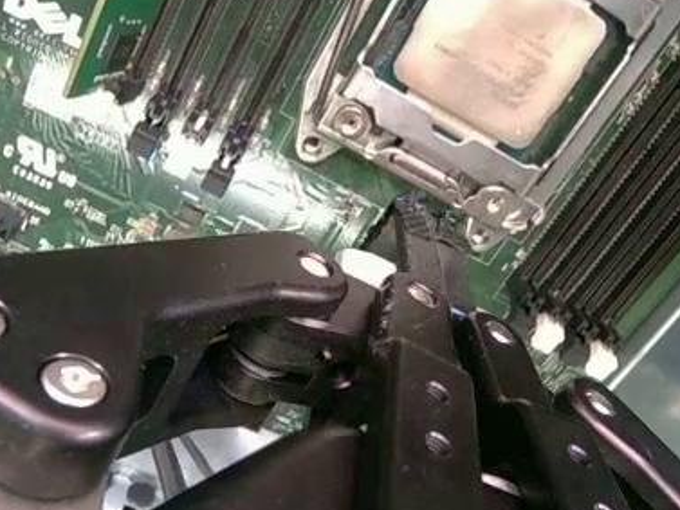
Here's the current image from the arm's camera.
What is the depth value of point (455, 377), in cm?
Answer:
9.7 cm
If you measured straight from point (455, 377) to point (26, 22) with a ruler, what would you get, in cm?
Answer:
15.0 cm
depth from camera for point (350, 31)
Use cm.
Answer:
18.3 cm
